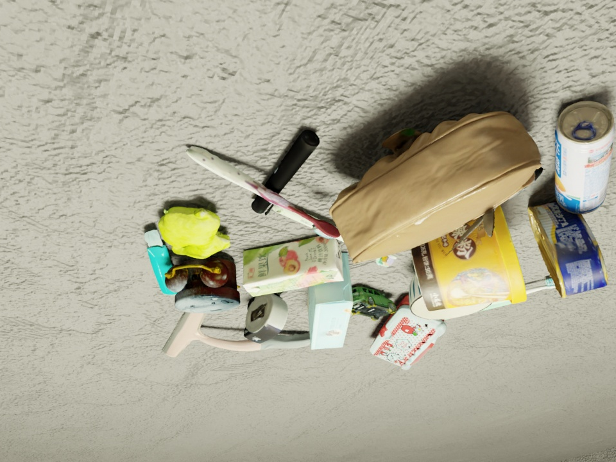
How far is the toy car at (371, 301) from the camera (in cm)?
89.1
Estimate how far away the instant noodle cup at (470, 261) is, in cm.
70.5
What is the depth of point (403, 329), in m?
0.956
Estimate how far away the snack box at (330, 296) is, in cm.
83.0
